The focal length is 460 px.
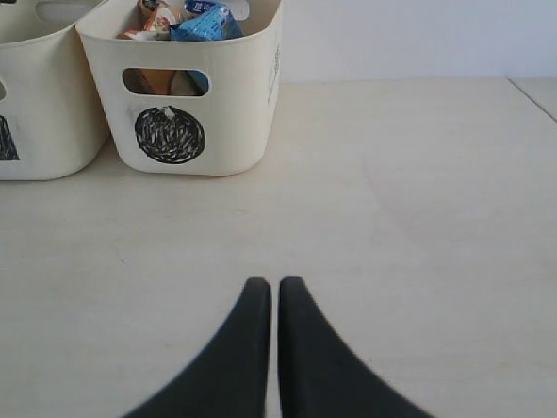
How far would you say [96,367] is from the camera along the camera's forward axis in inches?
12.15

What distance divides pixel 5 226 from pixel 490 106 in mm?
568

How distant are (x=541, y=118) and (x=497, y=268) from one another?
0.966ft

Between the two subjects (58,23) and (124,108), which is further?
(58,23)

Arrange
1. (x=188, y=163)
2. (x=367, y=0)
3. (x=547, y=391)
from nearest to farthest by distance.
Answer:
(x=547, y=391) → (x=188, y=163) → (x=367, y=0)

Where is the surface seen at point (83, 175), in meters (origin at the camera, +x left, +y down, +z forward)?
(0.202, -0.035, 0.485)

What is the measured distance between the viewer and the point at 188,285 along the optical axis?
362mm

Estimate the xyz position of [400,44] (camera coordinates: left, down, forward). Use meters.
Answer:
(-0.168, -0.227, 0.633)

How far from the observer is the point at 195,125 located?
0.429 metres

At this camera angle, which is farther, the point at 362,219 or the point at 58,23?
the point at 58,23

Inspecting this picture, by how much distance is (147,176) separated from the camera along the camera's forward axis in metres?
0.481

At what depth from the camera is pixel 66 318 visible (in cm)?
34.0

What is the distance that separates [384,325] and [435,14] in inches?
18.00

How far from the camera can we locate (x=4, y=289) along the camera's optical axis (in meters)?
0.363

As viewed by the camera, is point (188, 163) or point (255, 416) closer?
point (255, 416)

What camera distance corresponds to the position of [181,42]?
373mm

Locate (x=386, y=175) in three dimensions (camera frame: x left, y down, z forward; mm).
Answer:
(-111, -34, 475)

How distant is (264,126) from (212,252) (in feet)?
0.518

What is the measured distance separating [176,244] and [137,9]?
303 millimetres

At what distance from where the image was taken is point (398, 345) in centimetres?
31.6

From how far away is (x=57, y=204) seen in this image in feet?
1.469

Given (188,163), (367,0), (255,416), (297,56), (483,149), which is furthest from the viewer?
(297,56)

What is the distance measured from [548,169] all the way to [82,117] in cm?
47.5
